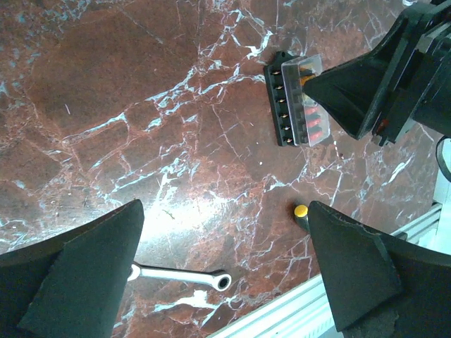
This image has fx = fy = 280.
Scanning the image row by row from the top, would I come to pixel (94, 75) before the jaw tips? yes
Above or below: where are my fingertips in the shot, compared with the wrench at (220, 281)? above
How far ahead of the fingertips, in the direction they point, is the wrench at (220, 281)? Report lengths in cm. 2.1
